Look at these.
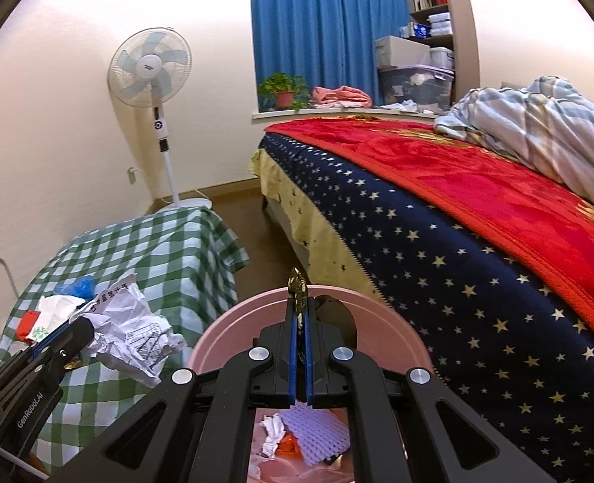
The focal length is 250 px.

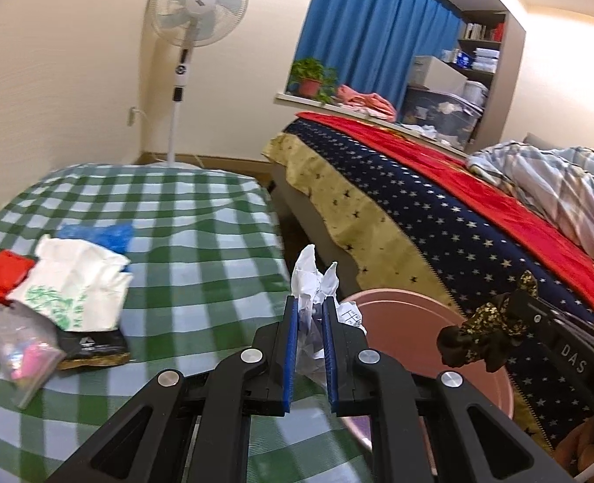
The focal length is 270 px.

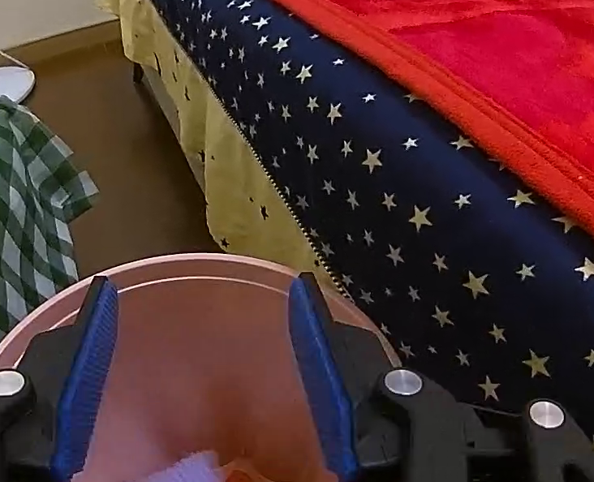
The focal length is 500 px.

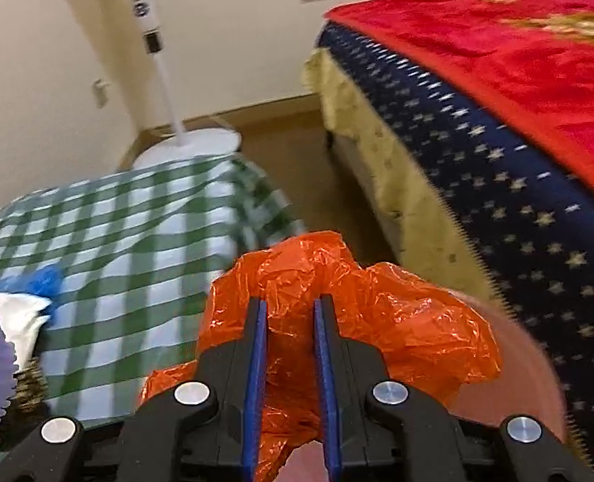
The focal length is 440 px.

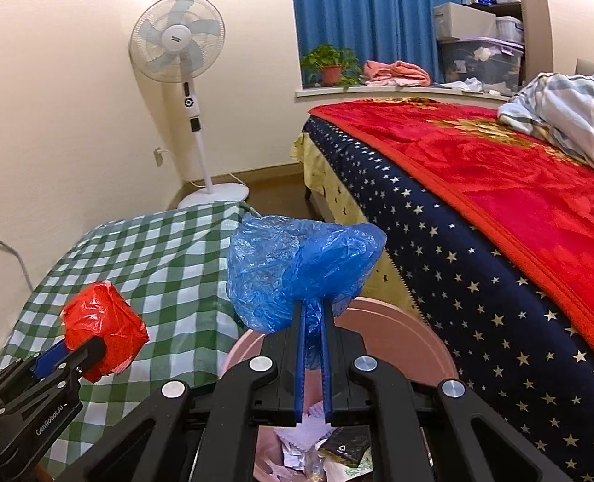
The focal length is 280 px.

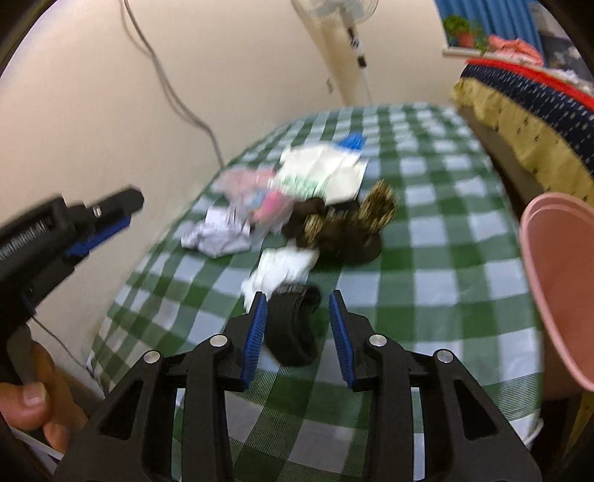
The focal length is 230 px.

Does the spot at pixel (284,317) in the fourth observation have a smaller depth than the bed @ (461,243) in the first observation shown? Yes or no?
Yes.
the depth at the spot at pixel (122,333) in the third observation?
12.8 in.
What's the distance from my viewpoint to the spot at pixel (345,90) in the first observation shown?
58.7 in.
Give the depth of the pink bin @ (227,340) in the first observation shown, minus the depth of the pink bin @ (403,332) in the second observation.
-3.1 in.
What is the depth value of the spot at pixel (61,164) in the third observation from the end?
38.4 in.
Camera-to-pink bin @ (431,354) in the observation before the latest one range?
10.8 in.
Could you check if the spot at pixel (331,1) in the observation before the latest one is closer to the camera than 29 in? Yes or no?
No.
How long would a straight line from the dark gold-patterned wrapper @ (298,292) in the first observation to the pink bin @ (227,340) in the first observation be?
7.6 in.
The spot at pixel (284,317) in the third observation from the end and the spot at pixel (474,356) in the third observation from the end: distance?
2.3 in.
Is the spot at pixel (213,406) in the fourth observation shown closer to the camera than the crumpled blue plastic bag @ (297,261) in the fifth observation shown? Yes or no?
Yes.
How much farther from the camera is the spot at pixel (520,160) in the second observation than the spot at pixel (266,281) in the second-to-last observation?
19.5 in.
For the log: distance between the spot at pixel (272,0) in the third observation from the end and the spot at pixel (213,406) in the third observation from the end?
62.6 in.
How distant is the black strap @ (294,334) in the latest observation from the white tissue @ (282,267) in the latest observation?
2.5 in.
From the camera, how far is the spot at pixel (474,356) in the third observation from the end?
4.7 in.
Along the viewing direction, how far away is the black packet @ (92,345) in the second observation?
6.0 in.
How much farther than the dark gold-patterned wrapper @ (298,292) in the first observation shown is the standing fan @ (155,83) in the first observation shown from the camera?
30.0 in.
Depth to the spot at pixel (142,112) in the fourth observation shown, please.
61.4 in.
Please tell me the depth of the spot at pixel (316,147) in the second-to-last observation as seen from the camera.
32.6 in.
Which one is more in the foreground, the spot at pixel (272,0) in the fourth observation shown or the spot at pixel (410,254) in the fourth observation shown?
The spot at pixel (410,254) in the fourth observation shown.
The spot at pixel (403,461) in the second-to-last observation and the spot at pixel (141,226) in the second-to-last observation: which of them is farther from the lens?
The spot at pixel (141,226) in the second-to-last observation.
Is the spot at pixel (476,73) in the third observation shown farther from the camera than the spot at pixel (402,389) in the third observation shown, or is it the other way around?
The spot at pixel (476,73) in the third observation shown.
